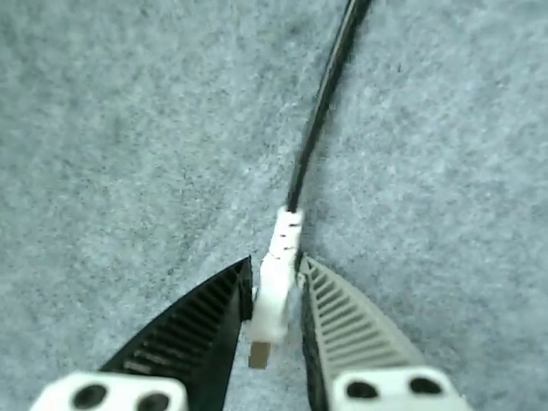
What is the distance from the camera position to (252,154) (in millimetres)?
116

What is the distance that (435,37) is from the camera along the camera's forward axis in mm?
97

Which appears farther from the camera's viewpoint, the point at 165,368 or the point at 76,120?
the point at 76,120

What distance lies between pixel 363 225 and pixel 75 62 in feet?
0.323

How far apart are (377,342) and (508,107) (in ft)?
0.226

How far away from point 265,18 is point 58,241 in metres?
0.105

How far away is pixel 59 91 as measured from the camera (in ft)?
0.387

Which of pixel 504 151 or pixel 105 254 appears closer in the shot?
pixel 504 151

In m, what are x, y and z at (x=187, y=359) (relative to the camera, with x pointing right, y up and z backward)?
(-0.019, -0.033, -0.085)

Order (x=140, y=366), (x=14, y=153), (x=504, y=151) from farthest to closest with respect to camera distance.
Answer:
(x=14, y=153) > (x=504, y=151) > (x=140, y=366)

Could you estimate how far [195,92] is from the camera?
4.38 inches

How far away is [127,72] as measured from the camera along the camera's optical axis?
11.2 cm

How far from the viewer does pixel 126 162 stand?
0.405 ft

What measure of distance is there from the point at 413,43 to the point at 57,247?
0.134 m

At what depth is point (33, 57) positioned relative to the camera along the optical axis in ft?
0.378

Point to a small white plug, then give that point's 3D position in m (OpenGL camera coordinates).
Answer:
[271, 295], at (-0.001, -0.027, -0.118)

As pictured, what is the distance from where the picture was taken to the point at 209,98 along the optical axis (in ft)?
0.365

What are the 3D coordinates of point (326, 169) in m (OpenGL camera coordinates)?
(0.016, 0.011, -0.114)
